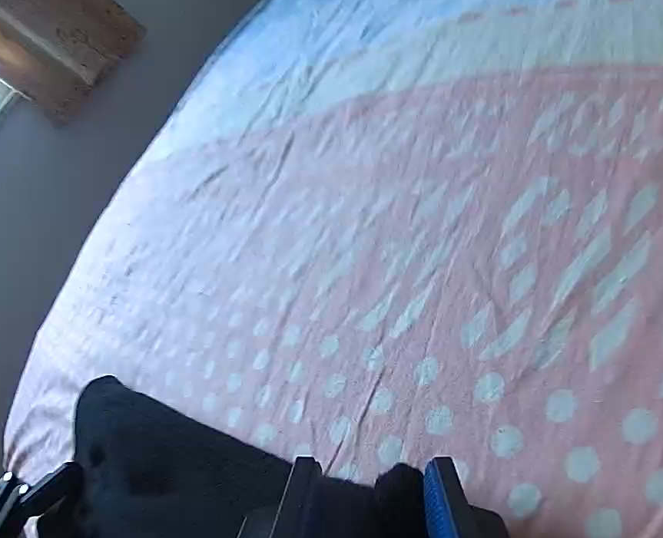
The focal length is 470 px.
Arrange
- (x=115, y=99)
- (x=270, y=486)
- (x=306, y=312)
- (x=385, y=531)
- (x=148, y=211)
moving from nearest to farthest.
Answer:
1. (x=385, y=531)
2. (x=270, y=486)
3. (x=306, y=312)
4. (x=148, y=211)
5. (x=115, y=99)

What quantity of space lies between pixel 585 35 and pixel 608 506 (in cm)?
22.3

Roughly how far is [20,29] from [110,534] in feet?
4.178

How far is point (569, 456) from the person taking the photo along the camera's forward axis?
0.370 feet

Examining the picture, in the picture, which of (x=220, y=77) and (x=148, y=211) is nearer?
(x=148, y=211)

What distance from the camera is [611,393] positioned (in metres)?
0.115

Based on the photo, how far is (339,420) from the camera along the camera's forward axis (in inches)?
6.66

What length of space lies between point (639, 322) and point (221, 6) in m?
1.637

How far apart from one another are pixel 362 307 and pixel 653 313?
0.114 metres

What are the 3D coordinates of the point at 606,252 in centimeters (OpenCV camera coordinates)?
(9.1, -0.8, 14.0)

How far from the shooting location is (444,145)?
0.722ft

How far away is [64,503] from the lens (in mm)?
230

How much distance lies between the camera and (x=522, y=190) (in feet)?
0.577

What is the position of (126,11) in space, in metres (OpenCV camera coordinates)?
(-0.607, -0.786, 1.160)

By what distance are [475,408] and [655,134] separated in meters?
0.129

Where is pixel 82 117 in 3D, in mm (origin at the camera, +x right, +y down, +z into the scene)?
(-703, -456, 1169)

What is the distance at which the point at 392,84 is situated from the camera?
28.5 centimetres

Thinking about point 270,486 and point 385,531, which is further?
point 270,486

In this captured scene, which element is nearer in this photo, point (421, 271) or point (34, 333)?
point (421, 271)

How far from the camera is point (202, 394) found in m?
0.232

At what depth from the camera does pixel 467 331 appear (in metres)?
0.159

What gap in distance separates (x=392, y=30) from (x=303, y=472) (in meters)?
0.339

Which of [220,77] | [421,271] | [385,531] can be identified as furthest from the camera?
[220,77]
